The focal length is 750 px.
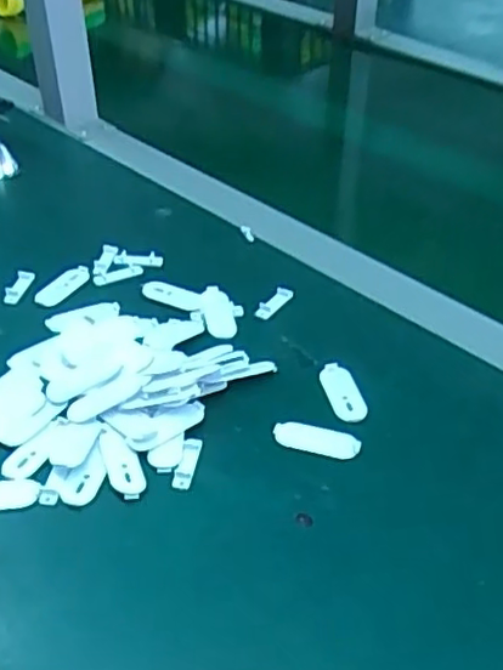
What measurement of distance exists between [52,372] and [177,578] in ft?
0.552

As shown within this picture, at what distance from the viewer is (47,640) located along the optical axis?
34.7 centimetres

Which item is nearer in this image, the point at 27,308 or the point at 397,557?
the point at 397,557

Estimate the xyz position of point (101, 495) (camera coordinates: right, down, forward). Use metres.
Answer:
(-0.082, 0.088, 0.401)

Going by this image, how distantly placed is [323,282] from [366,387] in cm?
12.6

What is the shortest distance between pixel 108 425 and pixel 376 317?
0.688 feet

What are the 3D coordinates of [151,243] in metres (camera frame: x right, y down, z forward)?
(-0.080, -0.071, 0.610)

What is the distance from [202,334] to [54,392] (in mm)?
108

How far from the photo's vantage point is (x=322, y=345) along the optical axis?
20.04 inches

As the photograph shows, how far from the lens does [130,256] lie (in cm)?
59.1

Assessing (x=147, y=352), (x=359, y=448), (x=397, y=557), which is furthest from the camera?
(x=147, y=352)

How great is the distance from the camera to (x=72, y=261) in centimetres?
58.6

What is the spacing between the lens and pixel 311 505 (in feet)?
1.316

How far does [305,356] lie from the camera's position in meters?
0.501

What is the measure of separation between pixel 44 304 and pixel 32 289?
15mm

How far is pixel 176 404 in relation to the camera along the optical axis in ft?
1.451

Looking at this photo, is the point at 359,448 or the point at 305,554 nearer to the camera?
the point at 305,554

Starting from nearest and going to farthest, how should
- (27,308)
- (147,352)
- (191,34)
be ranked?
(147,352) → (27,308) → (191,34)

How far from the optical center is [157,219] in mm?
656

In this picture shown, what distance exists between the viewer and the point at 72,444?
430 millimetres

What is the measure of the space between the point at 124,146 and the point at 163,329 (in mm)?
328

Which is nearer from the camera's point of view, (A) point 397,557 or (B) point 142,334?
(A) point 397,557

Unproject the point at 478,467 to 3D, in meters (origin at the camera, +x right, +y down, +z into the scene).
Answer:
(0.130, 0.077, 0.422)
